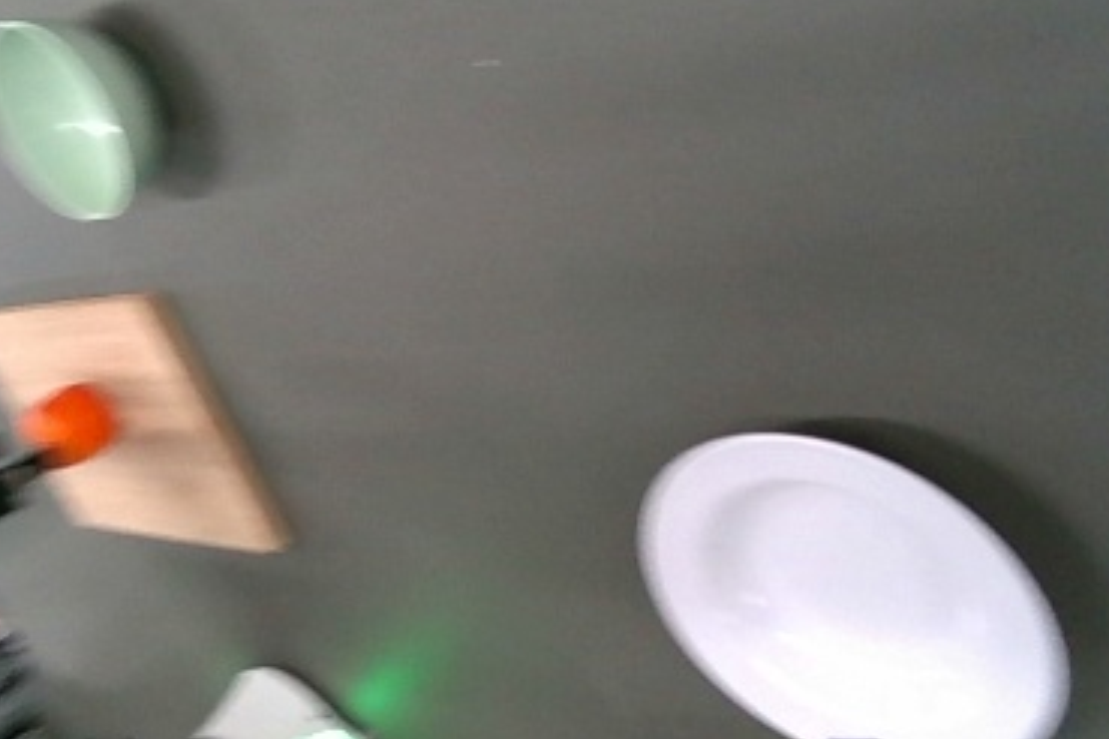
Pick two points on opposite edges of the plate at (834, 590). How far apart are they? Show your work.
Actual size: about 22.4 cm
Opposite edges: (644, 501), (1063, 710)
Apparent size = sqrt((1063 - 644)^2 + (710 - 501)^2) = 468 px
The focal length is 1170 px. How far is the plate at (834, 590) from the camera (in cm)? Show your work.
Distance = focal length * actual size / apparent size = 1170 * 22.4 / 468 = 56.0 cm
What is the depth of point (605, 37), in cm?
52.9
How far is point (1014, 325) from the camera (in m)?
0.486
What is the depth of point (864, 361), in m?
0.540
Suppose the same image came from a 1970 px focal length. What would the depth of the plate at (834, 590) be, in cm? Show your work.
Distance = focal length * actual size / apparent size = 1970 * 22.4 / 468 = 94.3 cm
